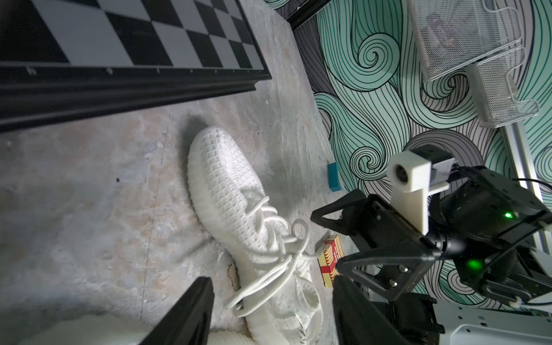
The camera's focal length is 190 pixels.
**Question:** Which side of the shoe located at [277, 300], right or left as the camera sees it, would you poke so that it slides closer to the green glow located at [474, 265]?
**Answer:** left

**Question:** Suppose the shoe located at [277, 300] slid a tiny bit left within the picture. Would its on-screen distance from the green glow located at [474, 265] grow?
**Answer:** yes

